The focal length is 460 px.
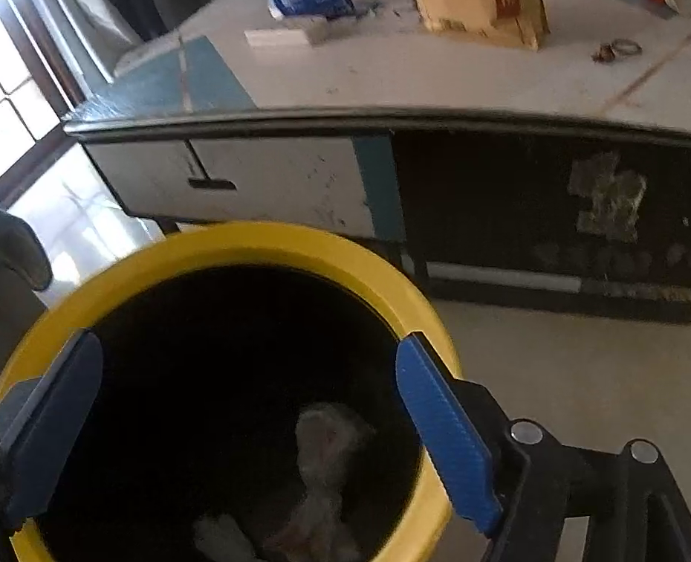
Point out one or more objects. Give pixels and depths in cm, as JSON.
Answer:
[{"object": "bag", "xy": [322, 484], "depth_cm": 35.1}, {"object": "white scrap", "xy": [252, 558], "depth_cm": 31.6}]

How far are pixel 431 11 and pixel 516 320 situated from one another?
529mm

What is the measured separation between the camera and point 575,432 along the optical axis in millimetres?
634

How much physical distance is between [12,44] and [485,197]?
2.020m

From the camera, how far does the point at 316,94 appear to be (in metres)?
0.580

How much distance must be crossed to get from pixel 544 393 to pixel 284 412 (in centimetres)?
49.6

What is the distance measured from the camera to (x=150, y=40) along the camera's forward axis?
166.1cm

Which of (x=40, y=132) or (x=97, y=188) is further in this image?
(x=40, y=132)

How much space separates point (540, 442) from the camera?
0.081m

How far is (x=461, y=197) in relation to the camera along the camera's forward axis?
591 millimetres

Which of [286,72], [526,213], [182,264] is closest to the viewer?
[182,264]

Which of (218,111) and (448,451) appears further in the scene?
(218,111)

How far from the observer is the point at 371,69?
594mm

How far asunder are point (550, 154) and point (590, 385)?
15.91 inches

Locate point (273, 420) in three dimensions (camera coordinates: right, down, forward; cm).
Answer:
(-5.8, 12.1, 38.0)

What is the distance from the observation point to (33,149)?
1632 mm

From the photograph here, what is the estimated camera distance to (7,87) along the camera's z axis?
1.446 metres

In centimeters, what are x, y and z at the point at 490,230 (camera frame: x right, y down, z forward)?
(20.8, -6.5, 62.4)
